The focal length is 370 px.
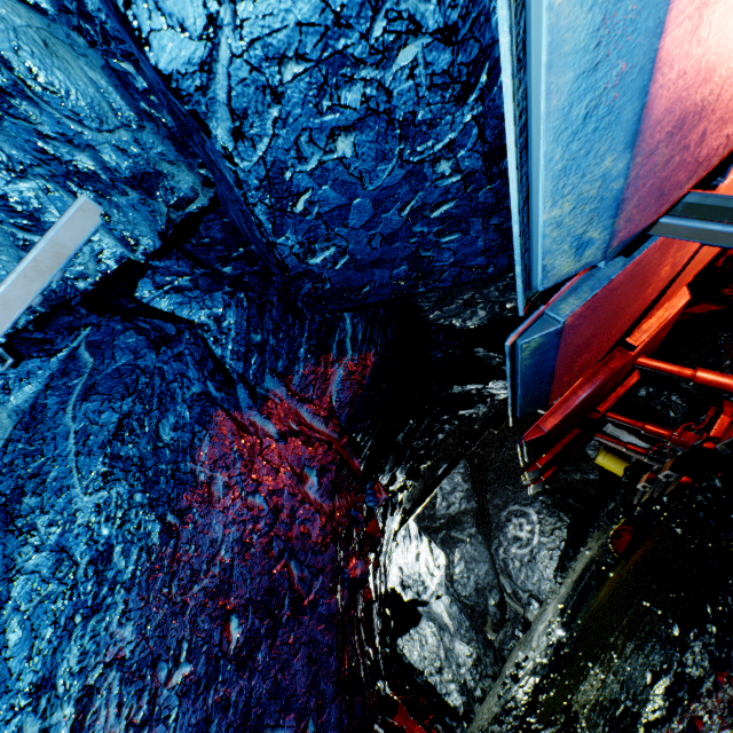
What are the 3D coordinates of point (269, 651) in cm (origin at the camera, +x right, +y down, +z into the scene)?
(-46, 134, 173)

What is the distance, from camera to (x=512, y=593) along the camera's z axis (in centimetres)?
1427

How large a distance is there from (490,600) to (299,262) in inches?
659

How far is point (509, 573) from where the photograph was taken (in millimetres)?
14492

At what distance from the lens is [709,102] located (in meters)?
1.27

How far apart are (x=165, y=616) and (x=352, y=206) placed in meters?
1.69

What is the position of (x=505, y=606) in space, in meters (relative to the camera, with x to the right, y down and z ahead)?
(5.44, 9.38, 14.33)

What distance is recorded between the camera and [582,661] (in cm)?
693

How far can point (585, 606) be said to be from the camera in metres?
9.30

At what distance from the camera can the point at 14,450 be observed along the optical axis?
1.41m

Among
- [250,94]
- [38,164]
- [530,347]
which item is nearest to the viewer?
[250,94]

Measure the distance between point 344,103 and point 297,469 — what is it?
176cm

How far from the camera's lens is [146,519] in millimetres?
1461

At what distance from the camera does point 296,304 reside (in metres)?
2.29

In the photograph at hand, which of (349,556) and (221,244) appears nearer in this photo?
(221,244)

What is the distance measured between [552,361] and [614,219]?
1.69 metres

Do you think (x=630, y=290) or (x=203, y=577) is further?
(x=630, y=290)

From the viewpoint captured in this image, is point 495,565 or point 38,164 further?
point 495,565

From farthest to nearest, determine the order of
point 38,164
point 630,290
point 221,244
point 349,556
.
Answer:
point 630,290 > point 349,556 > point 221,244 > point 38,164

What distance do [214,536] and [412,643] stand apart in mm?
12806

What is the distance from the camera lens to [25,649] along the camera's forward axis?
115 cm

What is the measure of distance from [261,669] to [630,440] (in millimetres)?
13139

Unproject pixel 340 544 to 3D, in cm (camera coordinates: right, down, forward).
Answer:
(-16, 108, 223)
